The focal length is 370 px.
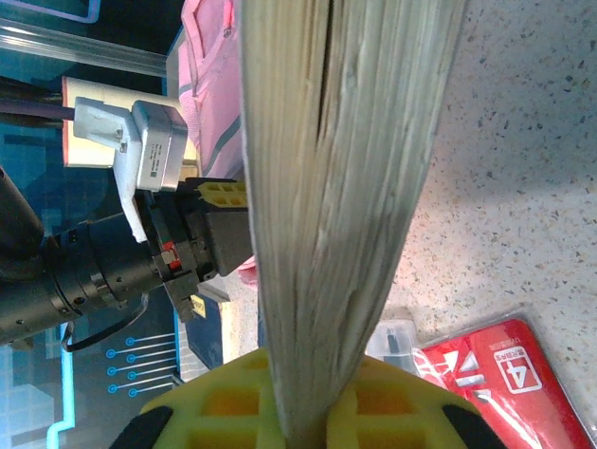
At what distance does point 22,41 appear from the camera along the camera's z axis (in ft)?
2.425

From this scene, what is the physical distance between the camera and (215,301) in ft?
1.828

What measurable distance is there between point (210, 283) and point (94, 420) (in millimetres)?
433

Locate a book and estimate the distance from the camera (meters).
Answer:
[347,185], 0.055 meters

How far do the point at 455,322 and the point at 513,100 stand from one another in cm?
13.7

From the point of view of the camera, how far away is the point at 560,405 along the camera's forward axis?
0.592 ft

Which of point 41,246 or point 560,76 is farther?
point 41,246

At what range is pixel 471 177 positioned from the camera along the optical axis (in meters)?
0.226

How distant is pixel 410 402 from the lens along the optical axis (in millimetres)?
69

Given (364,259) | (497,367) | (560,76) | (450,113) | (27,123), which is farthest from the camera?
(27,123)

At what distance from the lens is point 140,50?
85.8 centimetres

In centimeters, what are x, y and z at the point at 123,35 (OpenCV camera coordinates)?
(-37.8, -40.8, 80.0)

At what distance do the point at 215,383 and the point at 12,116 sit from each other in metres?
0.659

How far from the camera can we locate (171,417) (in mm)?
60

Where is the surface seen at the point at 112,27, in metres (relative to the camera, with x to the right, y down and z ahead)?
(-0.387, -0.410, 0.769)

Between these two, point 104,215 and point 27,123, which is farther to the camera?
point 104,215

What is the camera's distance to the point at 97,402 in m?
0.762

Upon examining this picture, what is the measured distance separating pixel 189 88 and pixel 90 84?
183 millimetres
